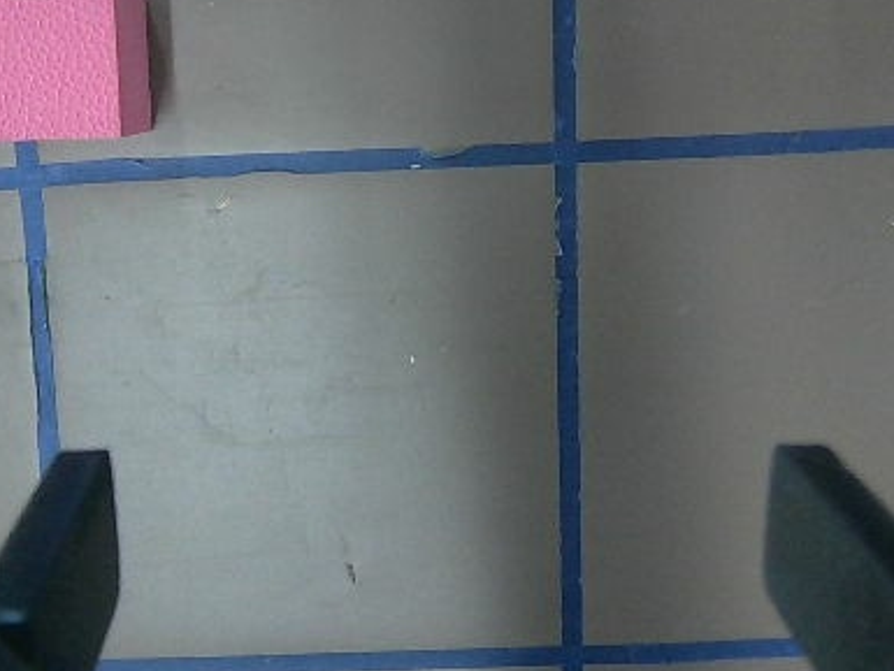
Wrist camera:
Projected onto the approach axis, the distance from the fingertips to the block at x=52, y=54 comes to 10.6 in.
